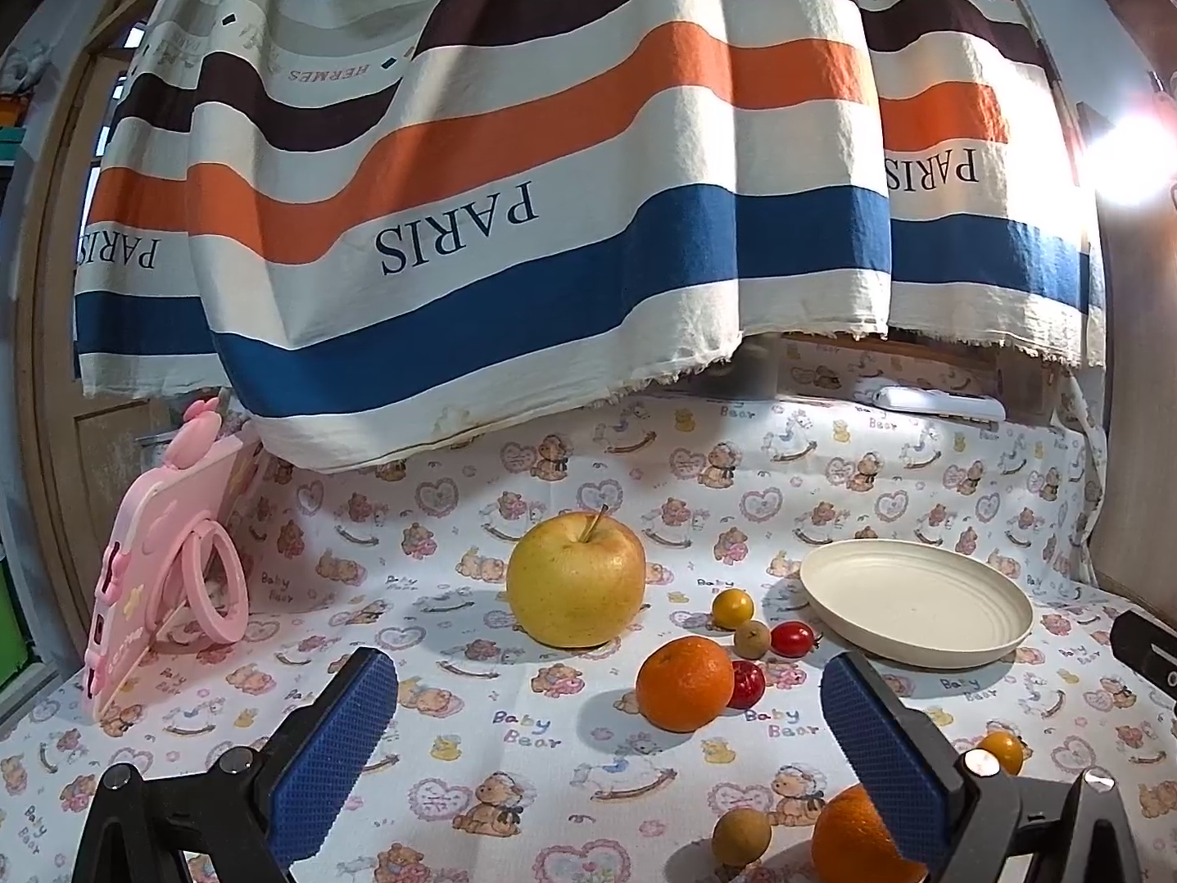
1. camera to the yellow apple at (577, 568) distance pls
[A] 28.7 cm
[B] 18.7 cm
A
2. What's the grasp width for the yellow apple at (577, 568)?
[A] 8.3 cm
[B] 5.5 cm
A
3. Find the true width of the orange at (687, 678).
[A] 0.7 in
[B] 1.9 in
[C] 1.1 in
B
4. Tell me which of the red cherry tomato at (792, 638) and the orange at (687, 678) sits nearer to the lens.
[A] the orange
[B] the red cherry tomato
A
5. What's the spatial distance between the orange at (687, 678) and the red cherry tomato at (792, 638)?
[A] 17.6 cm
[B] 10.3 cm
B
